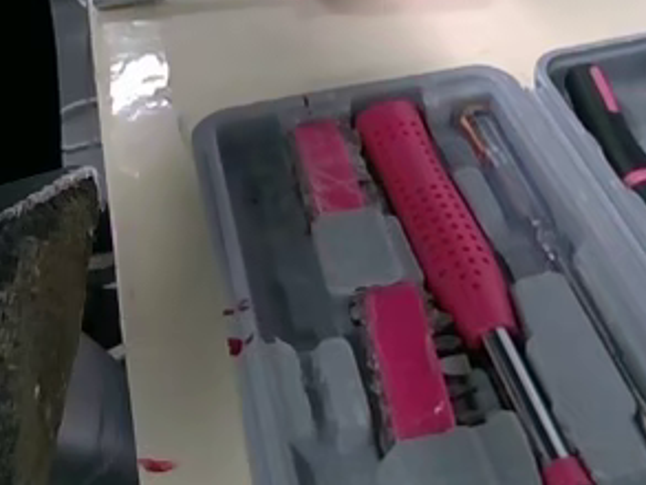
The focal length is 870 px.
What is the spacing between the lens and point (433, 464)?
217 millimetres

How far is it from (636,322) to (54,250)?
0.632 ft

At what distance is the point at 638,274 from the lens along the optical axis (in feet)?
0.814

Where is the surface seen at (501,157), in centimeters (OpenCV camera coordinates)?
(5.9, -2.8, 28.7)

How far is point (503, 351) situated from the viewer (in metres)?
0.235

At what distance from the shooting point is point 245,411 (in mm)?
227

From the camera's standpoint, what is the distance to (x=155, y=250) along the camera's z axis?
285mm

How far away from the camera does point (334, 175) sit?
0.281 meters

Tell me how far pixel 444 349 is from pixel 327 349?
3.2 cm

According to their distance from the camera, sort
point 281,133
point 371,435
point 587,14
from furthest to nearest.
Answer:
point 587,14, point 281,133, point 371,435

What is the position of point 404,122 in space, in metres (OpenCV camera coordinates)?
(0.028, -0.041, 0.294)

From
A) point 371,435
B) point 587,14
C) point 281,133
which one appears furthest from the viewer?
point 587,14

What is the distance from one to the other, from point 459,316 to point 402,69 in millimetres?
131

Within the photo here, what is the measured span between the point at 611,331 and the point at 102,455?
269 mm

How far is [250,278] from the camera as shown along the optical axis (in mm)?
264

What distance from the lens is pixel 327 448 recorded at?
224 mm

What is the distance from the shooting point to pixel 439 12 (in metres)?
0.366

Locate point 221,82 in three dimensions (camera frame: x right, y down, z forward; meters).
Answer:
(-0.041, -0.065, 0.345)

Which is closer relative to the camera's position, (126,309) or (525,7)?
(126,309)

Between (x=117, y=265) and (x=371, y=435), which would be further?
(x=117, y=265)

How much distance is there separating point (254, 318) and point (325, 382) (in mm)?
28

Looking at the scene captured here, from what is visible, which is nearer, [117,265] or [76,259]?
[76,259]
